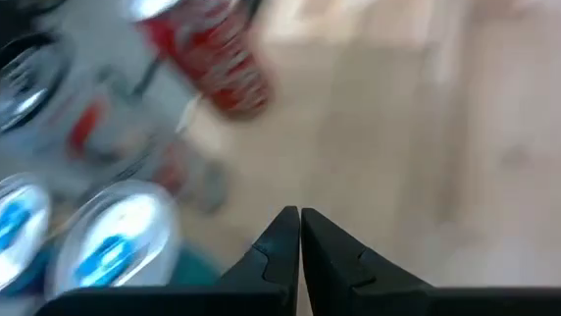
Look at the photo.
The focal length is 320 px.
Question: Tell me how far into the scene the spot at [33, 210] sits, measured from the camera.
Answer: 13 cm

Question: Distance of the spot at [477, 73] relative to the spot at [260, 253]?
Answer: 30 cm

Question: Say which is more distant from the camera: the spot at [254, 168] or the spot at [260, 253].
Answer: The spot at [254, 168]

Question: How far is the spot at [508, 40] from where the picture was taken?
Answer: 29 cm

Question: What distance is the spot at [434, 146] from the camera at?
Answer: 27 cm

